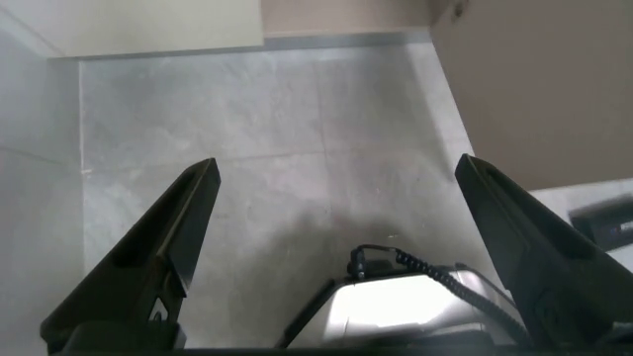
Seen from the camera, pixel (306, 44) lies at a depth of 78.4 cm.
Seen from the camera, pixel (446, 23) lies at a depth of 68.2 cm.
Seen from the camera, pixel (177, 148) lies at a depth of 73.6 cm.
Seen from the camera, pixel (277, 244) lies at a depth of 74.9 cm.
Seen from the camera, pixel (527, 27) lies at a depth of 48.3 cm.
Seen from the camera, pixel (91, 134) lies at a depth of 71.4 cm.
